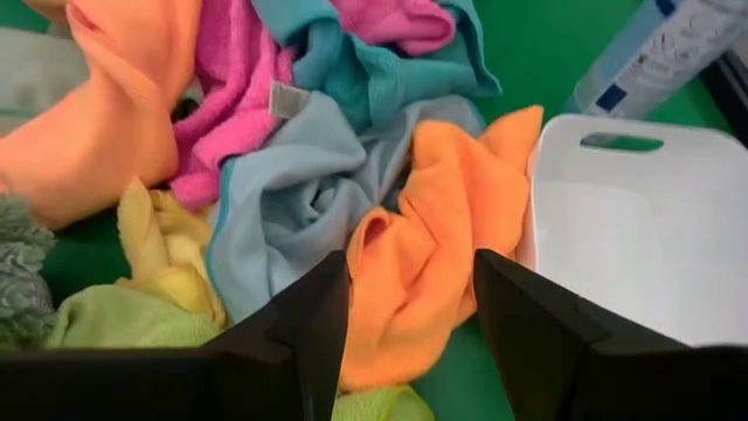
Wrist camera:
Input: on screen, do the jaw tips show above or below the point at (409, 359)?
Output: Above
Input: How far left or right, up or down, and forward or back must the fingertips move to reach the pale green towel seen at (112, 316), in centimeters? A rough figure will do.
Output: Left 17 cm, down 9 cm, forward 10 cm
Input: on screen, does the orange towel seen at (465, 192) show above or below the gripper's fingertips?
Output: Above
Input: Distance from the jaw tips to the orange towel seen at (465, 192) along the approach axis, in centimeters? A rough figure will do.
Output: 14 cm
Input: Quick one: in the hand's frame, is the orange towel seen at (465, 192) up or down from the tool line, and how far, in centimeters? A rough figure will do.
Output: Down 2 cm
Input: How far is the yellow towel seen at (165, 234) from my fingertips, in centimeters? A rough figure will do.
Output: 22 cm
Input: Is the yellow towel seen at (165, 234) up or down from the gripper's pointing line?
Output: Down
